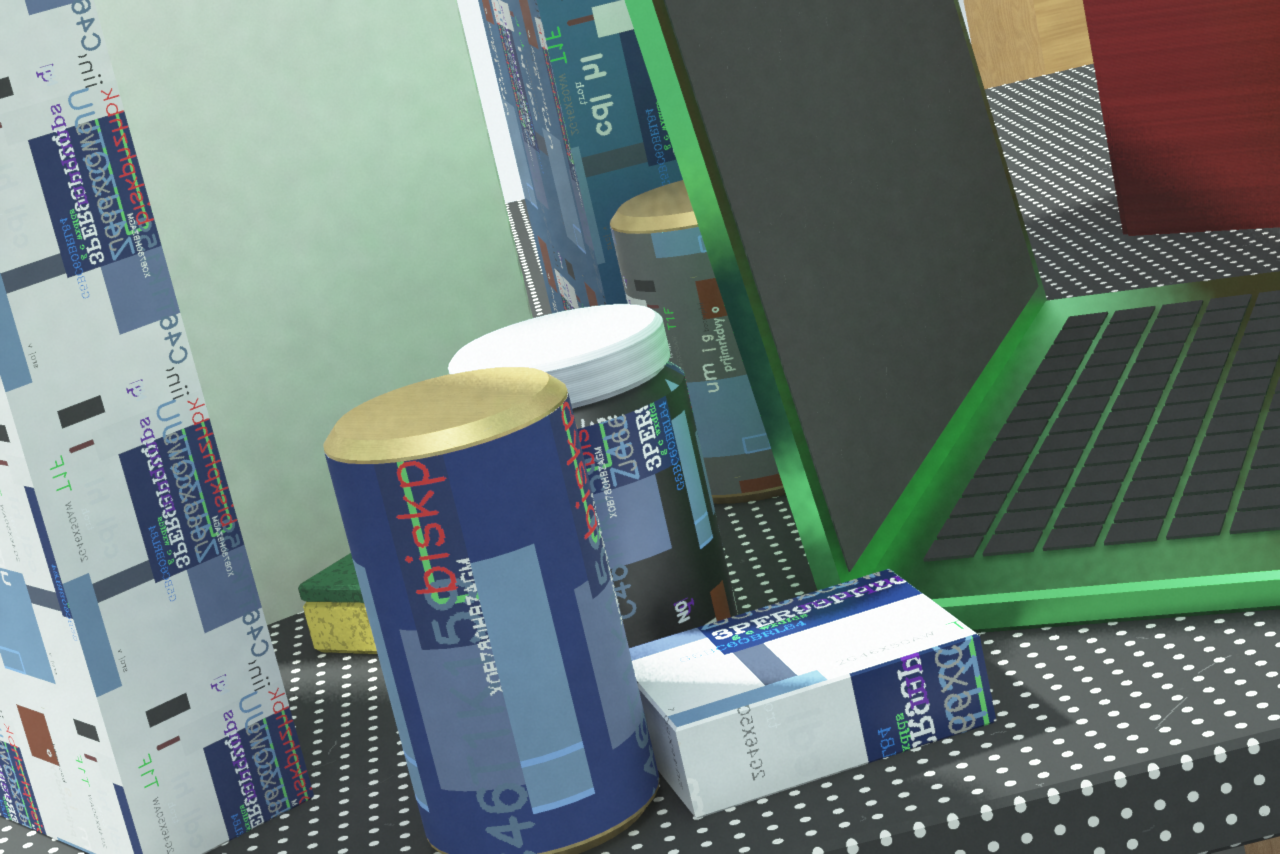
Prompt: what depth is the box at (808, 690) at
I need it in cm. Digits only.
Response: 68.8

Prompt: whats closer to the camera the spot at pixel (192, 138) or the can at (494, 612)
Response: can at (494, 612)

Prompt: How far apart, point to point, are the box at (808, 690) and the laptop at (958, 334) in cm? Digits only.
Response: 28.6

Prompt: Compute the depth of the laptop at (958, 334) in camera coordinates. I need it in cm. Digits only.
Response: 94.5

